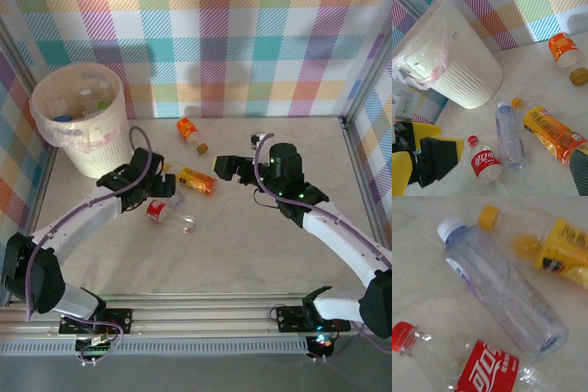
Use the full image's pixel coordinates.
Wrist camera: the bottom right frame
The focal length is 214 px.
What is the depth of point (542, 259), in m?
0.23
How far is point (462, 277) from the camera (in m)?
0.23
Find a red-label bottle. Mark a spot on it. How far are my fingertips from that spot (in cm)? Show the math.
Where the fingertips would meet: pixel (488, 364), depth: about 9.3 cm
Red-label bottle: pixel (481, 377), depth: about 18.3 cm
Ahead = object depth - fingertip depth = 18.3 - 9.3 = 9.0 cm
Right of the fingertips: about -0.5 cm
Down from the fingertips: about 4.6 cm
Straight-line distance = sqrt(ahead^2 + right^2 + down^2) = sqrt(9.0^2 + (-0.5)^2 + 4.6^2) = 10.1 cm
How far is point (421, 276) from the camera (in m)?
0.27
